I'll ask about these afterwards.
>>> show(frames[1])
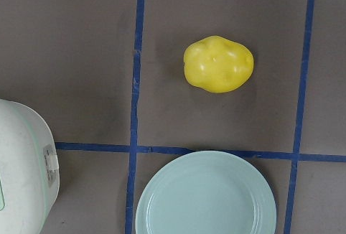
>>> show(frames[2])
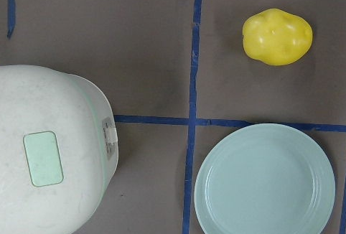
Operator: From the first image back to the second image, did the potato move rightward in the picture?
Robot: yes
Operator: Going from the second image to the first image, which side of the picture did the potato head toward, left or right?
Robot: left
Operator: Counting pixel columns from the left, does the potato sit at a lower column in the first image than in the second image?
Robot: yes
